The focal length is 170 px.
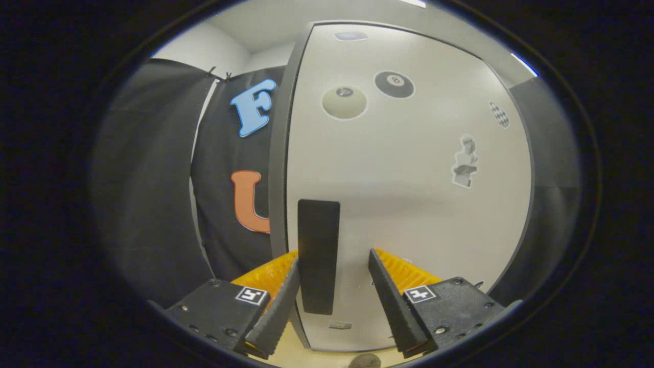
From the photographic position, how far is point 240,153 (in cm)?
74.7

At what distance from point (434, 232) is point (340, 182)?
11.8 cm

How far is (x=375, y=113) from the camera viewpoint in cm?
15.0

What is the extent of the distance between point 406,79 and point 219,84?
4.051 ft

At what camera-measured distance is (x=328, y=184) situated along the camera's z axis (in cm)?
15.6

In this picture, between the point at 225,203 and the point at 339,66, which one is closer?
the point at 339,66

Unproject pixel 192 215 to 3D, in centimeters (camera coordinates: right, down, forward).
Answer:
(-83.8, 17.4, 73.3)

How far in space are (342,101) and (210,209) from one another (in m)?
0.95

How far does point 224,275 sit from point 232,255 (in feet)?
0.62

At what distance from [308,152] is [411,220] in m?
0.13

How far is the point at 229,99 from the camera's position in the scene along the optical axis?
2.412 ft

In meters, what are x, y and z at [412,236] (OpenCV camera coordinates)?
(0.082, 0.054, 0.153)

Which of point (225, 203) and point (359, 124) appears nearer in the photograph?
point (359, 124)

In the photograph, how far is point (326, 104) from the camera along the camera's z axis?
153 mm

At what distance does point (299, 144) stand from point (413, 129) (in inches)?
4.69

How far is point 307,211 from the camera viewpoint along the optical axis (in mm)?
128

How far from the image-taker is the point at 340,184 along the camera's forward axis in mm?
156

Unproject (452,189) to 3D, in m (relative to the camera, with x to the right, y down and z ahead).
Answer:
(0.127, -0.001, 0.144)

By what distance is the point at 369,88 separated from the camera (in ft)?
0.48

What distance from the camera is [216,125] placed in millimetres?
750

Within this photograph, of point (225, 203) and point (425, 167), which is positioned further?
point (225, 203)
